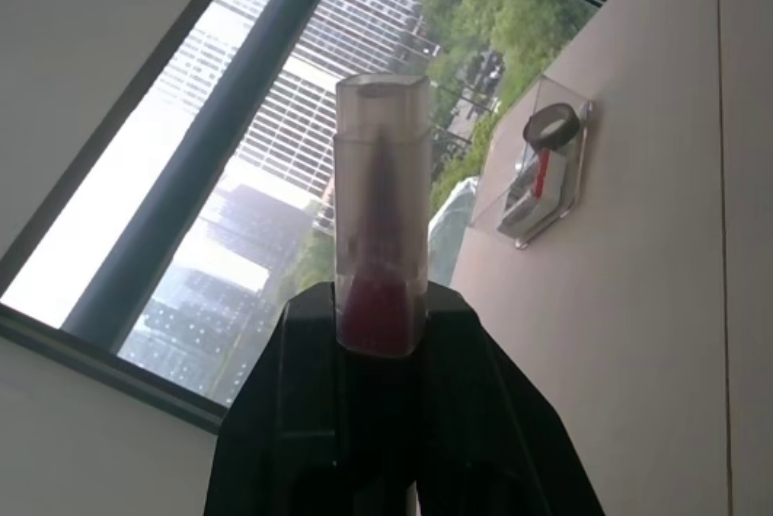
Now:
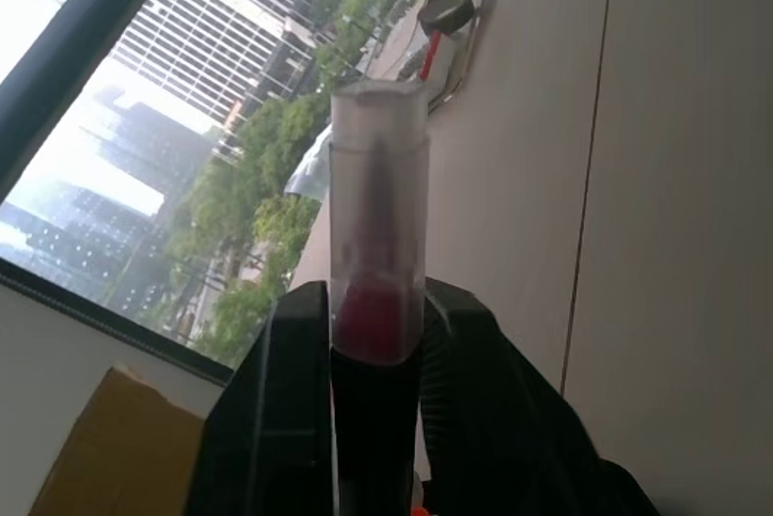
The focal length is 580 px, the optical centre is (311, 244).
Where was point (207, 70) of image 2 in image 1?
[303, 148]
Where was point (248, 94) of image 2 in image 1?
hidden
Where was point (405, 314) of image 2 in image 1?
on the gripper
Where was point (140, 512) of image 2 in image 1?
out of view
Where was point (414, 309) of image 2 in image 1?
on the gripper
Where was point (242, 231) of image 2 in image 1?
hidden
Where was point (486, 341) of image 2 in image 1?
on the gripper
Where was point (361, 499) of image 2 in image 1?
on the gripper
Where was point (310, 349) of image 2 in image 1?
on the gripper
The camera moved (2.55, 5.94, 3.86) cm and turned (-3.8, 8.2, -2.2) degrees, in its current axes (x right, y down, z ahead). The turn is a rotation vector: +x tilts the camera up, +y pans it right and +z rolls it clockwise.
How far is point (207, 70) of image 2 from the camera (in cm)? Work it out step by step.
Match in image 1: (303, 148)
Lens distortion: small
Without the rotation = (303, 148) rotated by (3.8, -8.2, 2.2) degrees = (223, 105)
Parallax in y = 105 - 70 = 35 px
Pixels from centre = 105 - 244 = -139 px
Depth = (focal length × move down - pixels from centre × move ahead) / parallax = (580 × 5.94 - (-139) × 3.86) / 35 = (3445.2 - (-536.54)) / 35 = 3981.74 / 35 = 113.8 cm
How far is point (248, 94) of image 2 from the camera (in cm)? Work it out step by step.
Match in image 1: hidden, so can't triangulate
Depth by eye ≈ 119.2 cm
